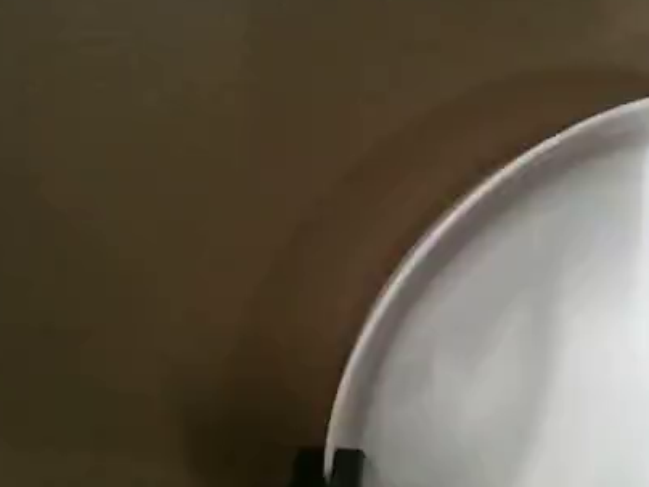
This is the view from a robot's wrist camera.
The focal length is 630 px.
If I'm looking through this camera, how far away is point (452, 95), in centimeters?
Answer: Depth: 14.6 centimeters.
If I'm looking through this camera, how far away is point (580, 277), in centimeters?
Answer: Depth: 16.0 centimeters.
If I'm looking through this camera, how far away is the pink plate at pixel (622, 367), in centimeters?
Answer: Depth: 17.1 centimeters.
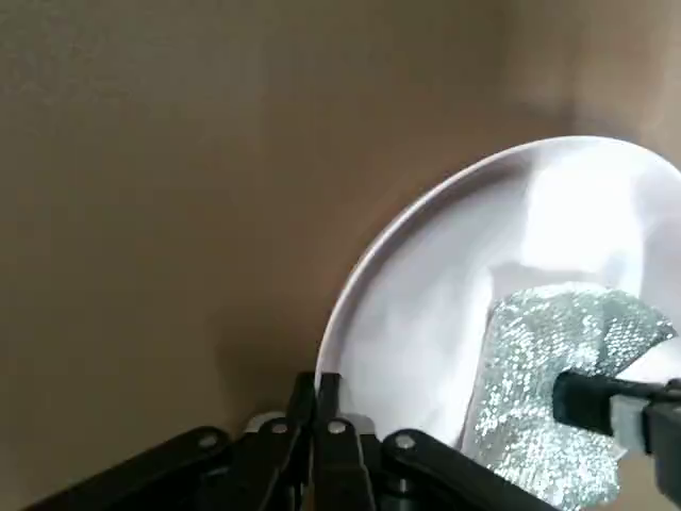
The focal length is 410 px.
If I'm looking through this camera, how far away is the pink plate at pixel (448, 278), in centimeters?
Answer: Depth: 16.2 centimeters.
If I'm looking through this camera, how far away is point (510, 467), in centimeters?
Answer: Depth: 18.6 centimeters.
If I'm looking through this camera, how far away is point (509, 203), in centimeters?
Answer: Depth: 15.9 centimeters.
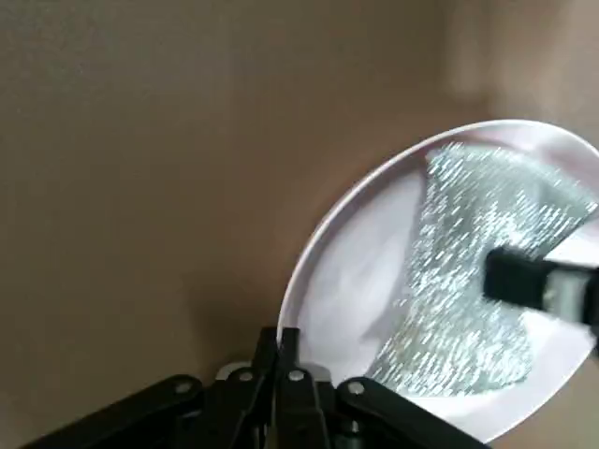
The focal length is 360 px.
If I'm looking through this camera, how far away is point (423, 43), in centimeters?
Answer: Depth: 14.3 centimeters.
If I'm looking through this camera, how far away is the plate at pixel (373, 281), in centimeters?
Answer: Depth: 16.5 centimeters.
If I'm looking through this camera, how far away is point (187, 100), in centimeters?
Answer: Depth: 12.7 centimeters.
